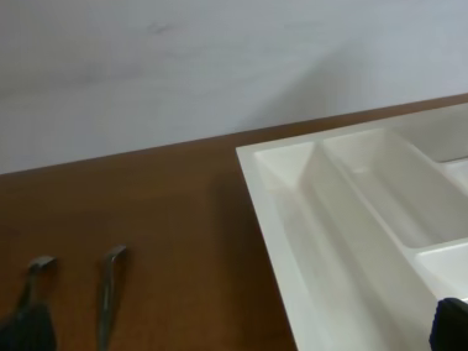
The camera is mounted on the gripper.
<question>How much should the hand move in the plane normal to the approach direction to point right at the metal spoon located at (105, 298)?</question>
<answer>12.1 centimetres left, then 17.0 centimetres down</answer>
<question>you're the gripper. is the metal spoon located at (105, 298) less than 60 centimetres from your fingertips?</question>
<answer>yes</answer>
